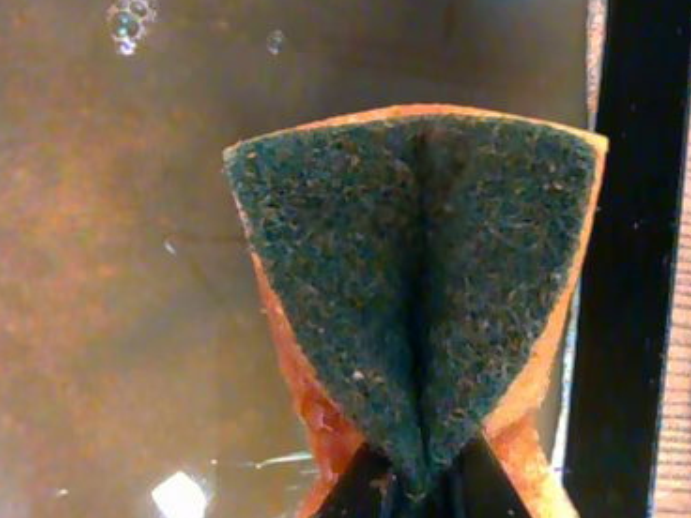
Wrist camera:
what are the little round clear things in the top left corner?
They look like a small cluster of bubbles.

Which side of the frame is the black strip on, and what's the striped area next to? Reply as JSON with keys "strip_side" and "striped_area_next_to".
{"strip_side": "right", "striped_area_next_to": "black strip"}

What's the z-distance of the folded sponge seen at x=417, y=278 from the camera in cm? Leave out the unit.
9.0

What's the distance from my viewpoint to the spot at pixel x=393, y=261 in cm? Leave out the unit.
8.8

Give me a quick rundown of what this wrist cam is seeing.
A two-layer cleaning pad, dark green and orange, is pinched at the bottom of the frame, over a brownish, shiny, wet-looking surface. There are a few bubbles and a bright glint on that surface. A black strip runs down the right side, with a pale striped area beyond it.

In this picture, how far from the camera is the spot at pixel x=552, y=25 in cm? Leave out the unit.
16.2

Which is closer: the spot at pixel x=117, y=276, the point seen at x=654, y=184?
point seen at x=654, y=184

